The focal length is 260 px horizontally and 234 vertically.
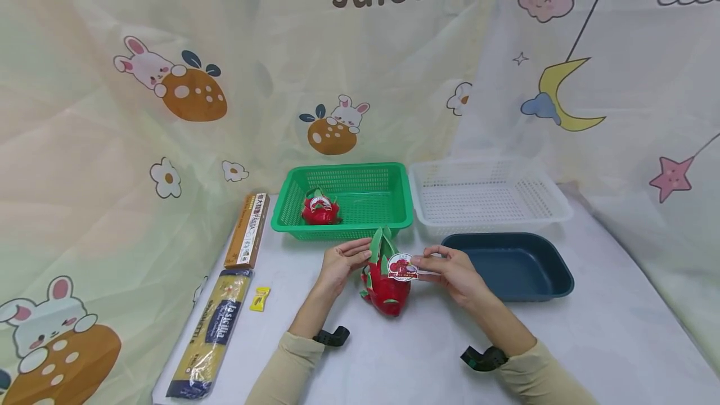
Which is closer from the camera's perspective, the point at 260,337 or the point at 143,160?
the point at 143,160

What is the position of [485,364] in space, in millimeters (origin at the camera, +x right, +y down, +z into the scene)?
(197, 280, 405)

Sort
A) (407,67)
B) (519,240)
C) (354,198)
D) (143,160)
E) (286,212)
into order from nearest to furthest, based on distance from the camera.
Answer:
(143,160) < (407,67) < (519,240) < (286,212) < (354,198)

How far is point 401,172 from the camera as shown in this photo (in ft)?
2.46

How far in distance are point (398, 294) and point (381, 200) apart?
0.36 meters

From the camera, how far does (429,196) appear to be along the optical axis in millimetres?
800

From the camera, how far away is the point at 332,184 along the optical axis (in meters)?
0.84

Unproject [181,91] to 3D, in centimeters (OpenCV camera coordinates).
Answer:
(-37.8, -26.2, 56.0)

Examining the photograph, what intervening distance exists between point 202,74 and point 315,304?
1.867 feet

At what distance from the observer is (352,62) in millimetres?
520

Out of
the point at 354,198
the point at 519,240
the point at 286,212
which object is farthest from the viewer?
the point at 354,198

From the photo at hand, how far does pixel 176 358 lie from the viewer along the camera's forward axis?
0.52m

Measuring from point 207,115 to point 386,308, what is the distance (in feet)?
2.07

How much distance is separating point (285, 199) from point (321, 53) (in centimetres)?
39.0

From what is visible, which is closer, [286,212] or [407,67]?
[407,67]

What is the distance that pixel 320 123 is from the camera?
66.2 centimetres

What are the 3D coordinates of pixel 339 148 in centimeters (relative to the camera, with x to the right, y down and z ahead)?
(-5.2, -16.5, 72.6)

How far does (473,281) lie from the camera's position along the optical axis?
0.43m

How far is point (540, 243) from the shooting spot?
580mm

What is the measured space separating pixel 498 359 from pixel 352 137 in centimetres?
58.7

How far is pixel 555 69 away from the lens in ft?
1.70

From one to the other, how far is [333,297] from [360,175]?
43.2cm

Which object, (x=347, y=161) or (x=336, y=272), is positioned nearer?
(x=336, y=272)
